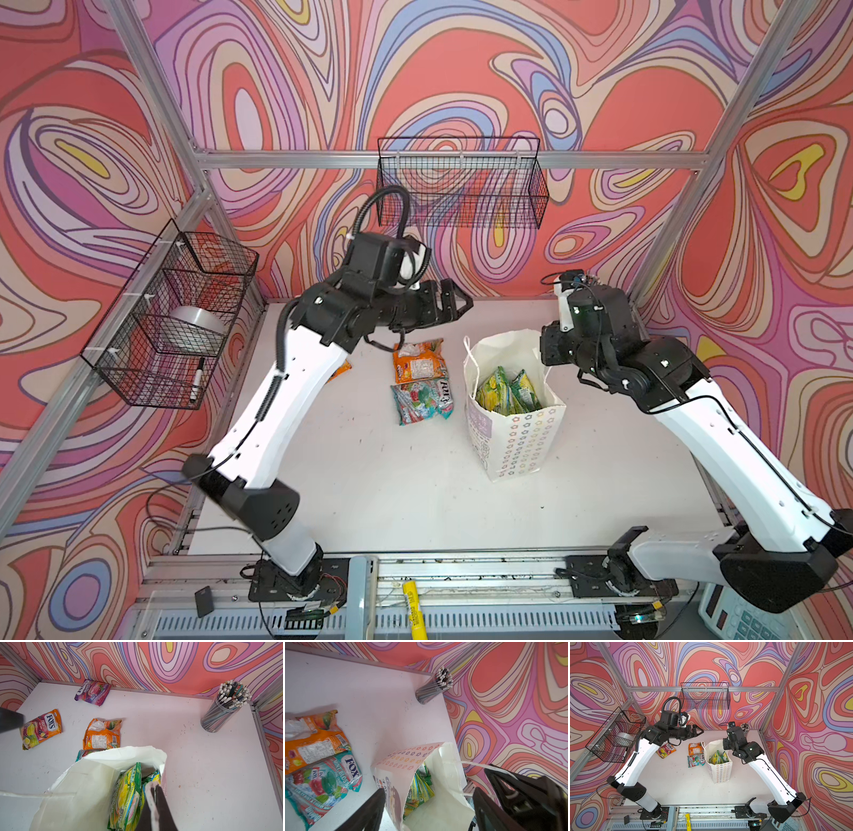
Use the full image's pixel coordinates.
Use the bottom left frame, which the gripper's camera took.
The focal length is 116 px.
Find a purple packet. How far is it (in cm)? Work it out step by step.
Position in the image: (92, 692)
Endpoints: (79, 688), (106, 695)
Size in pixels = sqrt((106 - 79)^2 + (695 - 688)^2) = 28 px
Actual size: about 14.1 cm
Depth = focal length * actual size / size in pixels = 116 * 14.1 / 28 = 58.4 cm
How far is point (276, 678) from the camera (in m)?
0.47
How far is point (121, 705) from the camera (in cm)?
56.4
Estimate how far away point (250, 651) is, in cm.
40.8
